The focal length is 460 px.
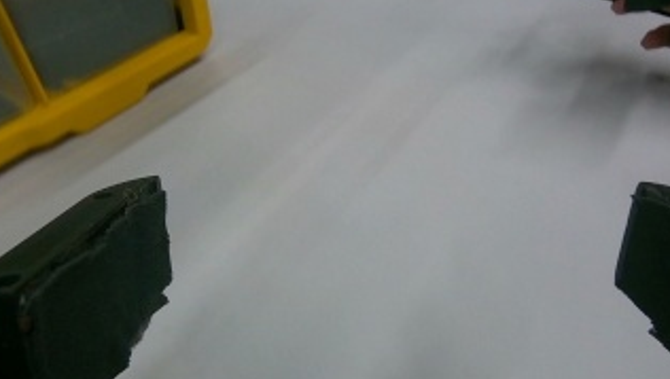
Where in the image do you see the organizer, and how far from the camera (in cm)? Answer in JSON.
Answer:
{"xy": [28, 53], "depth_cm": 26.7}

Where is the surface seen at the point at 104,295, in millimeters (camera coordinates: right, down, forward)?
(-34, 16, 69)

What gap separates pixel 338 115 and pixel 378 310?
156mm

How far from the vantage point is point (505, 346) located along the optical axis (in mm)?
213

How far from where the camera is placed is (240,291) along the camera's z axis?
23.0cm

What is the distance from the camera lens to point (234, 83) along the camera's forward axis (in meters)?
0.354

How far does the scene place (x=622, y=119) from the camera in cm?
33.8

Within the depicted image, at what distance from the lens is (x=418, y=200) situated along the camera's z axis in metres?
0.275

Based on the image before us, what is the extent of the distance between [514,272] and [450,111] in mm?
142

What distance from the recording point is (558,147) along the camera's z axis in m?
0.313

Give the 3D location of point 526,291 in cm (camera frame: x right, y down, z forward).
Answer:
(9.9, 5.2, 23.4)

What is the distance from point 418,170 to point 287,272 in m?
0.110

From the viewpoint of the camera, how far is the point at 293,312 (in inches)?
8.77

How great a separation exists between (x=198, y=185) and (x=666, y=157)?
1.030 ft

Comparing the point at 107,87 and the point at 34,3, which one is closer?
the point at 34,3

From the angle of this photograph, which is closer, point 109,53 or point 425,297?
point 425,297

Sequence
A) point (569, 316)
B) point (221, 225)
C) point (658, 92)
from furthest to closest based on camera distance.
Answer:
point (658, 92)
point (221, 225)
point (569, 316)

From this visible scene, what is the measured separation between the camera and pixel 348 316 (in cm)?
22.2
